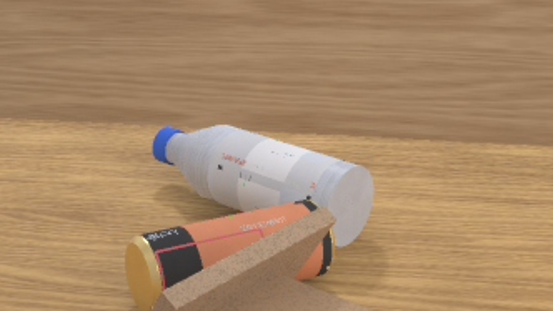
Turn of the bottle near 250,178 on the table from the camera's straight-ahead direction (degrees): 52
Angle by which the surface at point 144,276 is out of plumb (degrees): 1
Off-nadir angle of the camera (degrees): 68
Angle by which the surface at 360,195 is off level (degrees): 90
